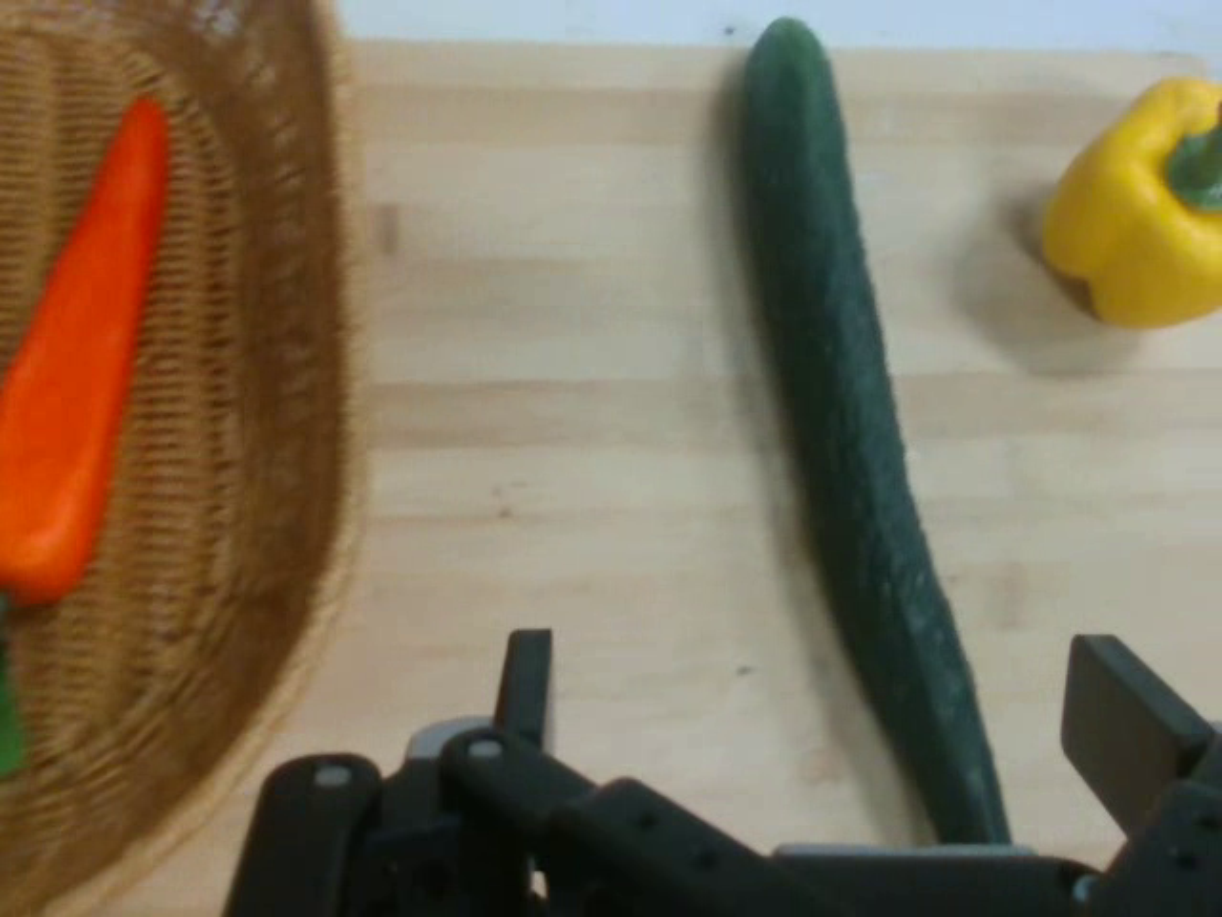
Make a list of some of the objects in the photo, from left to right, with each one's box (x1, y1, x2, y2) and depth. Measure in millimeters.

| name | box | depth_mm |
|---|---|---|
| brown wicker basket | [0, 0, 361, 917] | 378 |
| orange carrot | [0, 97, 168, 606] | 359 |
| green cucumber | [739, 19, 1010, 842] | 397 |
| yellow bell pepper | [1043, 78, 1222, 329] | 397 |

